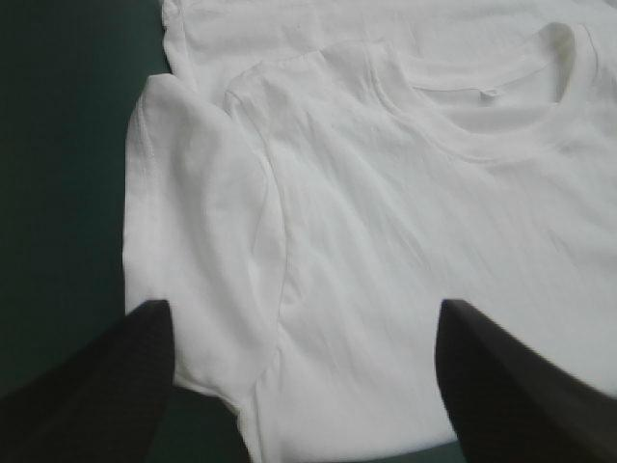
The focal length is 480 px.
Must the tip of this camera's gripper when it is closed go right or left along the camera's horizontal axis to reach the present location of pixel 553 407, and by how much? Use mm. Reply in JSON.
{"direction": "right", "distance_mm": 36}

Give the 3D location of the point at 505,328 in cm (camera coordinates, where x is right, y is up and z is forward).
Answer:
(12.3, -7.4, 29.4)

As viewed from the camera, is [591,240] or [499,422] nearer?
[499,422]

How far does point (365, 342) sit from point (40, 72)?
26.2 cm

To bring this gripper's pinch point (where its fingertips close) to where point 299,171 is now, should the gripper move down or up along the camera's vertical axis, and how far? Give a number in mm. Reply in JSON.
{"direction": "up", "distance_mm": 55}

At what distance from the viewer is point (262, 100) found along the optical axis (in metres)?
0.314

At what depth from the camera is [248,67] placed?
339mm

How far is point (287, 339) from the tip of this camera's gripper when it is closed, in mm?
152

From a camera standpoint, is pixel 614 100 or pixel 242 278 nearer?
pixel 242 278

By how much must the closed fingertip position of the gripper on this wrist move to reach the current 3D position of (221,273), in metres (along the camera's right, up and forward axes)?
(-0.048, -0.005, 0.145)

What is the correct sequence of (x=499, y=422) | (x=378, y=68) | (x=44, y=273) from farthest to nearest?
1. (x=378, y=68)
2. (x=44, y=273)
3. (x=499, y=422)

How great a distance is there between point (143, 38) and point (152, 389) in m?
0.287

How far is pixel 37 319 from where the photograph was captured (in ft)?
0.831

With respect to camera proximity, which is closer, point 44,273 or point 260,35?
point 44,273

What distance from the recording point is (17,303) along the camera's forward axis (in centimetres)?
25.5

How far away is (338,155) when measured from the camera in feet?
1.029

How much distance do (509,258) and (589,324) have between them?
6.3 centimetres

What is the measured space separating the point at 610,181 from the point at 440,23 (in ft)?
0.579

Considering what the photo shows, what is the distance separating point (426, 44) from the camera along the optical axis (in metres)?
0.378

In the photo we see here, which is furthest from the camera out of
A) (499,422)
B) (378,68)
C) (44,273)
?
(378,68)

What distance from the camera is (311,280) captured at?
28.0 cm

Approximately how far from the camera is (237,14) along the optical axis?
356 millimetres

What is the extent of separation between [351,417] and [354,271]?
8.0 centimetres

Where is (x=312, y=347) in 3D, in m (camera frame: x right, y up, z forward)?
(0.004, -0.078, 0.267)

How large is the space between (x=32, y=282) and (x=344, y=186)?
18.7 centimetres

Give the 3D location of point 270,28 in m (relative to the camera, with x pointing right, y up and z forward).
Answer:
(-0.026, 0.133, 0.355)

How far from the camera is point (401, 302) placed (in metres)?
0.287
